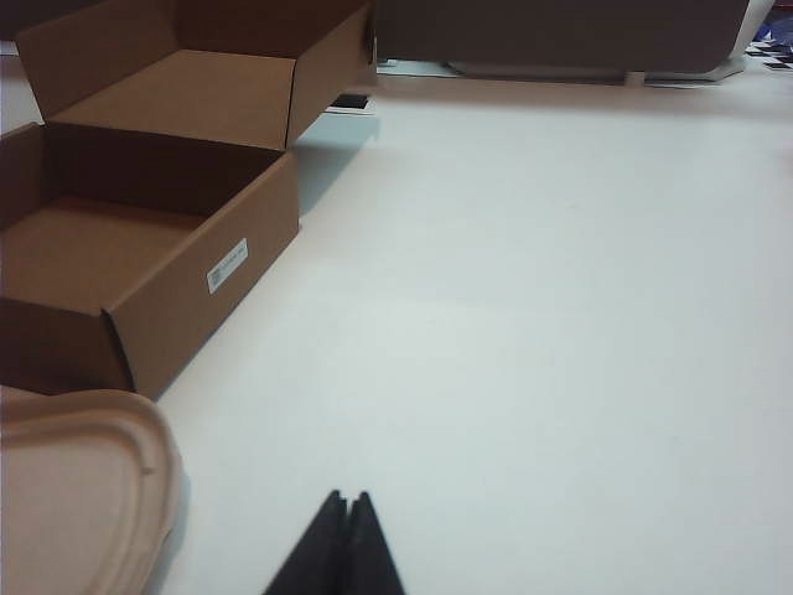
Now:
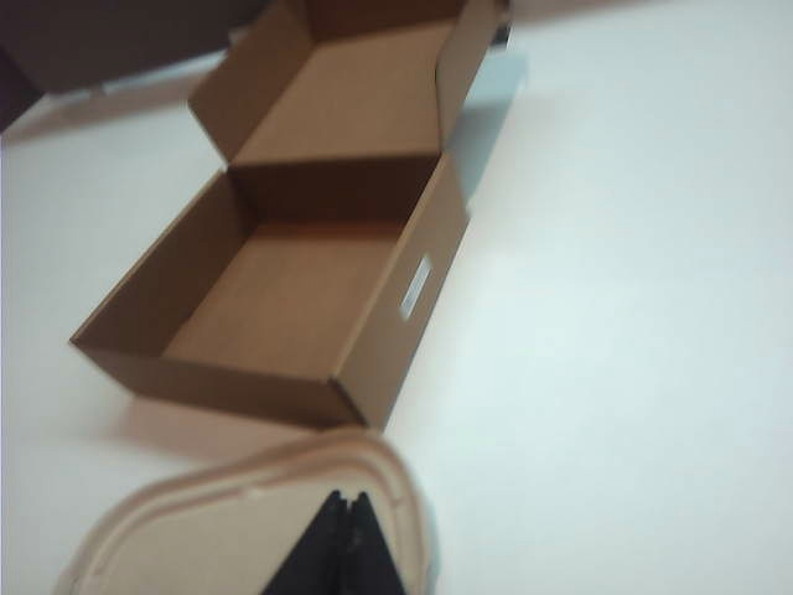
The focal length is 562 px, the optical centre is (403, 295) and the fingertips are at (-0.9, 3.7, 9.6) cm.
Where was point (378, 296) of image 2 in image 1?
[184, 249]
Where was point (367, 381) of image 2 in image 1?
[149, 341]
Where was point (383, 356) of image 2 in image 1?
[174, 319]
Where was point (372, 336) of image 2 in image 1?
[167, 289]
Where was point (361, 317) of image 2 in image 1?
[159, 263]
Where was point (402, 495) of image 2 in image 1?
[155, 464]
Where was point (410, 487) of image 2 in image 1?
[168, 455]
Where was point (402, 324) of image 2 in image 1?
[204, 293]
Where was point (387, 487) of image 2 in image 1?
[141, 455]
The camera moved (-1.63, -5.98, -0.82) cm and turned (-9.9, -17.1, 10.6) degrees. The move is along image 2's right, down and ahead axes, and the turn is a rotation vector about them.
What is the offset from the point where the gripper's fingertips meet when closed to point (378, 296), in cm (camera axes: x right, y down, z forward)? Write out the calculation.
Same point in image 1: (184, 249)
Lens distortion: small
Without the rotation = (184, 249) rotated by (9.9, 17.1, -10.6) degrees = (345, 180)
Shift in y = 180 - 296 = -116 px
Pixels from centre = 180 - 295 = -115 px
Depth = (focal length · move down - pixels from centre · move ahead) / shift = (562 · (-5.98) - (-115) · (-0.82)) / (-116) = (-3360.76 - 94.3) / (-116) = -3455.06 / (-116) = 29.8 cm
Right of the camera = (x - centre x) · depth / focal length = (378 - 403) · 29.8 / 562 = -1.3 cm
Down from the camera = (y - centre y) · depth / focal length = (296 - 295) · 29.8 / 562 = 0.1 cm
Offset = (right, down, depth) - fingertips = (-1.3, 0.1, 29.8) - (-0.9, 3.7, 9.6) = (-0.4, -3.6, 20.2) cm
Would the fingertips close on that exact spot? no
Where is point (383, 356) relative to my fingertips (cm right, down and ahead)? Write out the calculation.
Same point in image 1: (174, 319)
Lens distortion: small
Without the rotation = (174, 319) rotated by (9.9, 17.1, -10.6) degrees = (351, 247)
Shift in y = 247 - 356 = -109 px
Pixels from centre = 247 - 295 = -48 px
Depth = (focal length · move down - pixels from centre · move ahead) / shift = (562 · (-5.98) - (-48) · (-0.82)) / (-109) = (-3360.76 - 39.36) / (-109) = -3400.12 / (-109) = 31.2 cm
Right of the camera = (x - centre x) · depth / focal length = (383 - 403) · 31.2 / 562 = -1.1 cm
Down from the camera = (y - centre y) · depth / focal length = (356 - 295) · 31.2 / 562 = 3.4 cm
Offset = (right, down, depth) - fingertips = (-1.1, 3.4, 31.2) - (-0.9, 3.7, 9.6) = (-0.2, -0.3, 21.6) cm
Would the fingertips close on that exact spot? no
